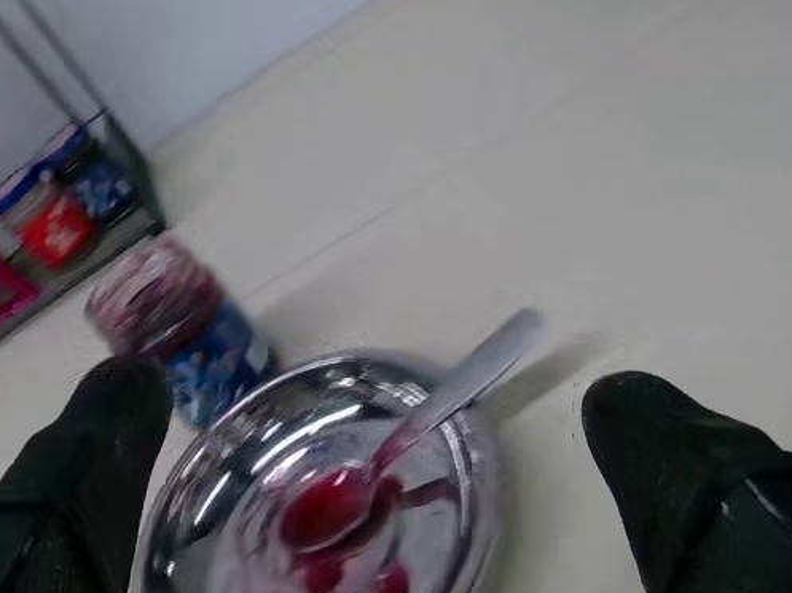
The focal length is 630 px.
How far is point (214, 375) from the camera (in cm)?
29.3
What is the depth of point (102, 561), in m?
0.075
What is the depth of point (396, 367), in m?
0.249
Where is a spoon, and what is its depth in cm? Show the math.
Pixel: (330, 507)
Opposite edges: (288, 546), (541, 324)
Span in pixels = sqrt((541 - 288)^2 + (546 - 324)^2) = 337 px
True span ≈ 12.9 cm
Distance = focal length * true span / span in pixels = 630 * 12.9 / 337 = 24.1 cm
